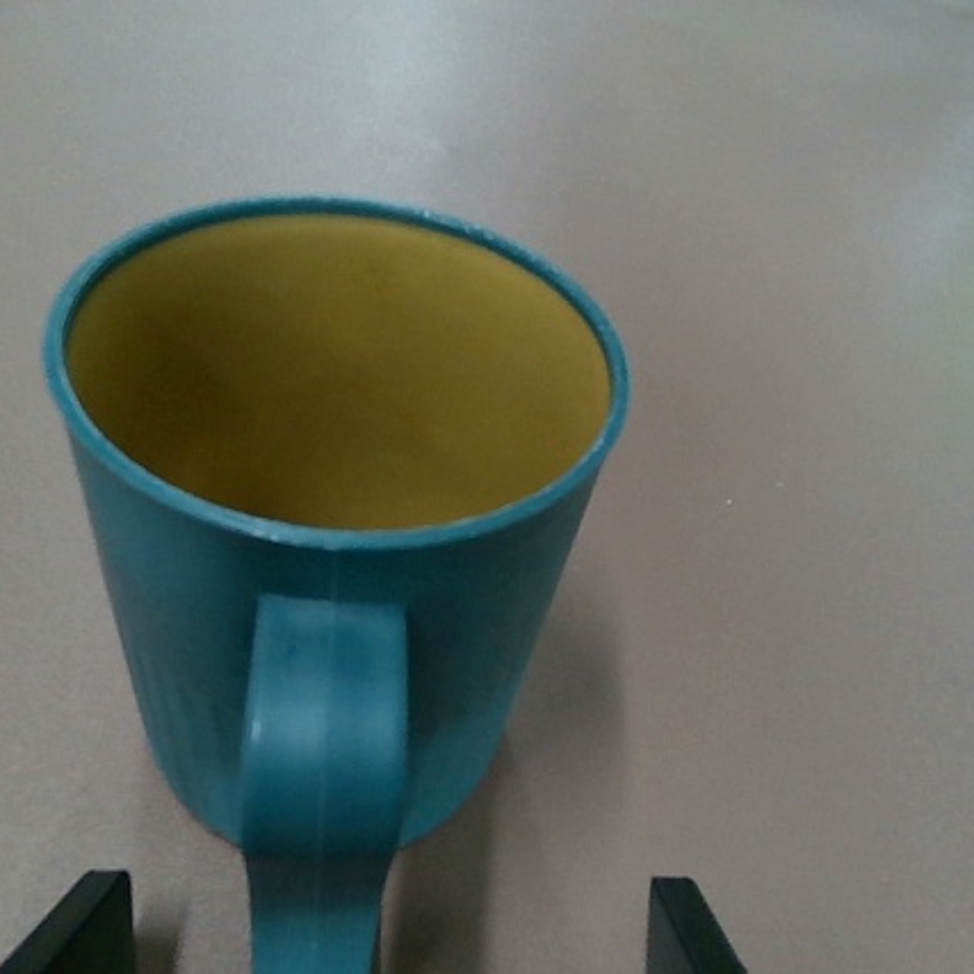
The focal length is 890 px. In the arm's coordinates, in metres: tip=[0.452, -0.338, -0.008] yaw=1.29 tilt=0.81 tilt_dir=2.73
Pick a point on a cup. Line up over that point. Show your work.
Cup: at (343, 409)
Where the gripper would land: (394, 891)
Error right in the image ≈ -0.016 m
Error up in the image ≈ 0.072 m
Image right, in the arm's axes = (cos(yaw), sin(yaw)) = (cos(1.29), sin(1.29)) = (0.277, 0.961)
Image up, in the arm's axes = (-sin(yaw), cos(yaw)) = (-0.961, 0.277)
Move = error right × image right + error up × image up = -0.016 × (0.277, 0.961) + 0.072 × (-0.961, 0.277) = (-0.074, 0.005) m
Target = tip + move = (0.452, -0.338) + (-0.074, 0.005) = (0.378, -0.333) m
Length of the move = √((-0.074)² + 0.005²) = 0.074 m
Lined up before moving (within 0.02 m)? 0.074 ≥ 0.02, so no
